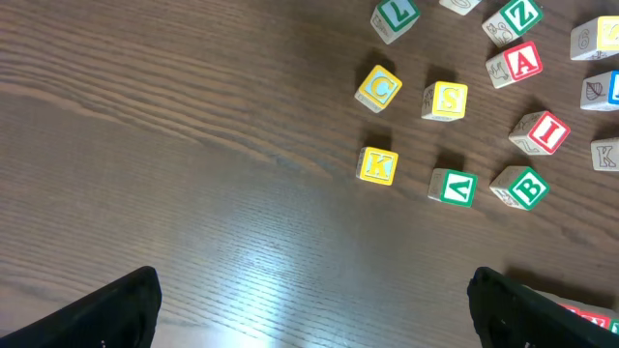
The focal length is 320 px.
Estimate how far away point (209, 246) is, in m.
0.320
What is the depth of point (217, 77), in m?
0.311
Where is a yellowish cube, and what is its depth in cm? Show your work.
Location: (377, 163)
Opposite edges: (359, 161), (395, 170)
Span in the image = sqrt((395 - 359)^2 + (170 - 161)^2) = 37 px
Real span: about 3.3 cm
Depth = focal length * real span / span in the image = 320 * 3.3 / 37 = 28.5 cm
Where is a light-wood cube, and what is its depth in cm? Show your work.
Location: (538, 135)
Opposite edges: (521, 119), (557, 148)
Span in the image = sqrt((557 - 521)^2 + (148 - 119)^2) = 46 px
Real span: about 4.1 cm
Depth = focal length * real span / span in the image = 320 * 4.1 / 46 = 28.5 cm
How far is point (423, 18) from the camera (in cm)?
30.8
